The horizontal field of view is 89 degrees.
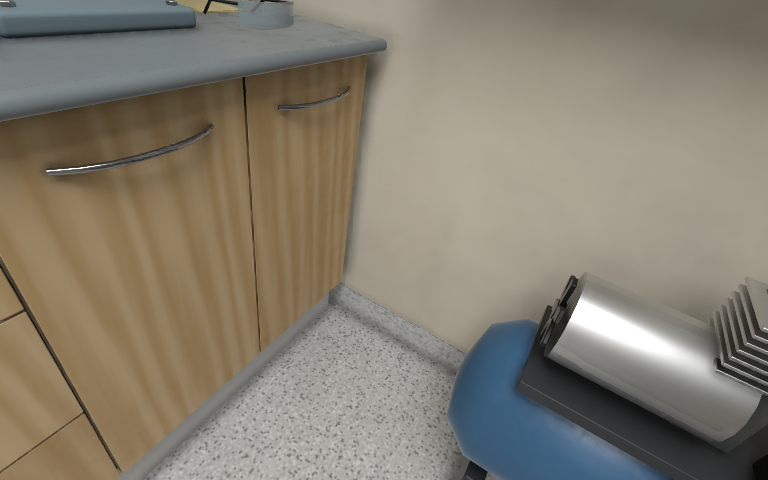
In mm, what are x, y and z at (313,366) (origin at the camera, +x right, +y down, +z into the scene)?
(-211, 378, 1162)

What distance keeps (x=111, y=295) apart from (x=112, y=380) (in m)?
0.165

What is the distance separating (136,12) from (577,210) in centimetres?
83.5

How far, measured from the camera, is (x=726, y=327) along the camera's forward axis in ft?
1.773

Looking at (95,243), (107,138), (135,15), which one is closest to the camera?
(107,138)

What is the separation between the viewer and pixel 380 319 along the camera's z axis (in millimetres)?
1288

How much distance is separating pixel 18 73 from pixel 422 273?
90.3 centimetres

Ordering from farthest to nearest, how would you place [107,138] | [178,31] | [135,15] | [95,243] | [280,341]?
[280,341], [178,31], [135,15], [95,243], [107,138]

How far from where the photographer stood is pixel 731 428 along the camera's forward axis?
519mm

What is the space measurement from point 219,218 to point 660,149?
2.562 feet

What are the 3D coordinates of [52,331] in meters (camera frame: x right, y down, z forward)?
(-0.428, 0.118, 0.502)

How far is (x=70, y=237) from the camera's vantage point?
1.550 feet

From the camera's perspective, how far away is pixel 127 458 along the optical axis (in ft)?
2.388

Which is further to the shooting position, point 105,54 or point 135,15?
point 135,15

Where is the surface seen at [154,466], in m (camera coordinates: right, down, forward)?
(-0.522, 0.515, 0.885)

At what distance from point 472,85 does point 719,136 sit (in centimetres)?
42.9

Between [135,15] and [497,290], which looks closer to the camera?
[135,15]

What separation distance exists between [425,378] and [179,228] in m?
0.854

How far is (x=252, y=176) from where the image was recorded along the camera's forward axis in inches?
27.46

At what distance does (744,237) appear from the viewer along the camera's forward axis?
26.79 inches

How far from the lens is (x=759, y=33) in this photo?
56.2 centimetres

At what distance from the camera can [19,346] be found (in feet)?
1.558

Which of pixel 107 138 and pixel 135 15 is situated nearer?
pixel 107 138
